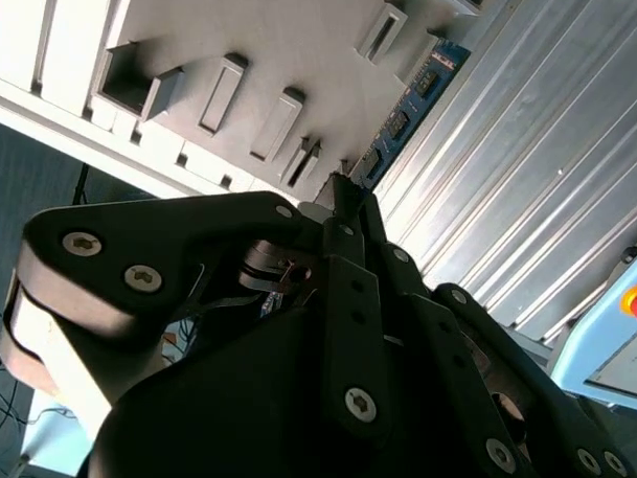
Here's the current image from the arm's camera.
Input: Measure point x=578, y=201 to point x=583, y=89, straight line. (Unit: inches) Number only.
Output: 3.7
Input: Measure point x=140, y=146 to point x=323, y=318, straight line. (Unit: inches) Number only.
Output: 12.1
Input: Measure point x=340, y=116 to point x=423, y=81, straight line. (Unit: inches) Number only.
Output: 6.9
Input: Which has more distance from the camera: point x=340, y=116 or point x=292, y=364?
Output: point x=340, y=116
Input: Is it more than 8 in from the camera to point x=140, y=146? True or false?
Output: true
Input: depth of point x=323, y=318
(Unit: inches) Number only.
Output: 3.3
